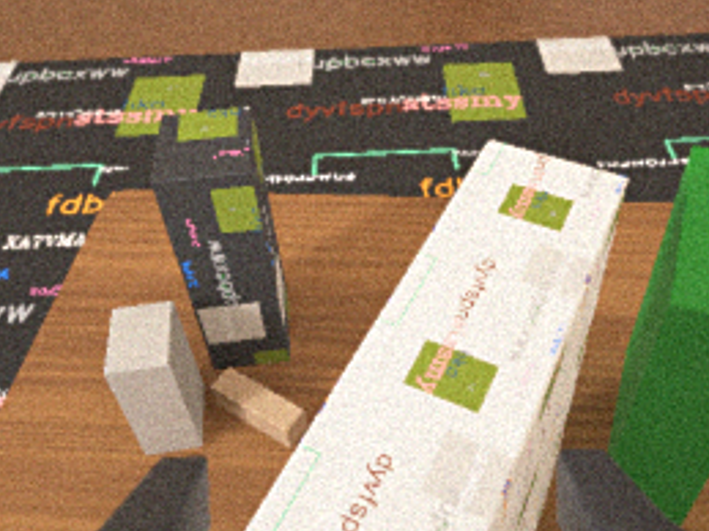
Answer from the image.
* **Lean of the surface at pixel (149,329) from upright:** 90°
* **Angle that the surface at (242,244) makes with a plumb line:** 0°
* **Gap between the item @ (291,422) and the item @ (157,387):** 0.008 m
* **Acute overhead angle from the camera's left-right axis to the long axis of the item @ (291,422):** 34°
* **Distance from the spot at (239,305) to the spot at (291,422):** 0.073 m
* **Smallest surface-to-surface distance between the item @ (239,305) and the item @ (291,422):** 0.012 m
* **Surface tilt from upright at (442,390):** 90°
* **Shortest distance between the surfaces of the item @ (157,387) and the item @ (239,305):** 0.012 m
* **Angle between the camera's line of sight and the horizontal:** 48°
